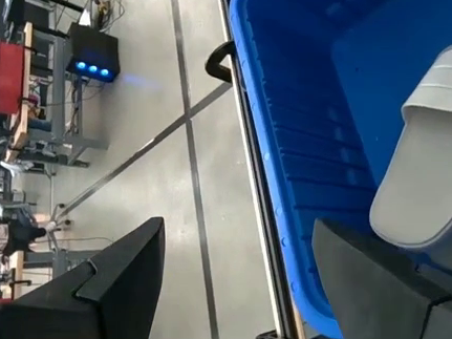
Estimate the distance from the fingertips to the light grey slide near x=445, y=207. 30.5 cm
